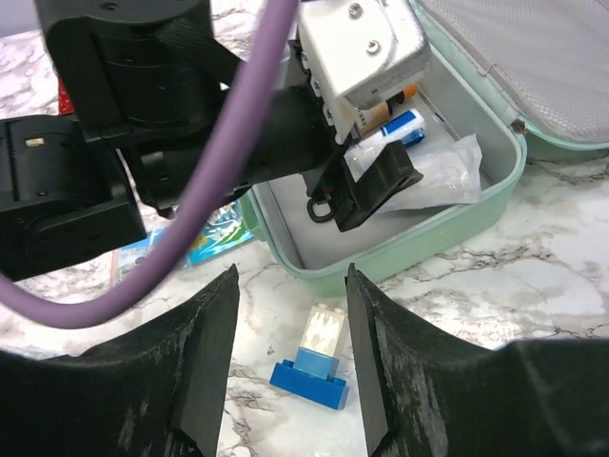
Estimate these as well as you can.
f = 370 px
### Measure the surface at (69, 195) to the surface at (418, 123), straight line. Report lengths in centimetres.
32.7 centimetres

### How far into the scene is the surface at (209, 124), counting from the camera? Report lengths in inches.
7.6 inches

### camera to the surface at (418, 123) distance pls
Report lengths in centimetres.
38.9 centimetres

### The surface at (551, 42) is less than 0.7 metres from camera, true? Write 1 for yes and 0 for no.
1

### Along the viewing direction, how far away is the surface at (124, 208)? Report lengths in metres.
0.189 metres

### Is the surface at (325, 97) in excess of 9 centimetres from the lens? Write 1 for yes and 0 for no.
1

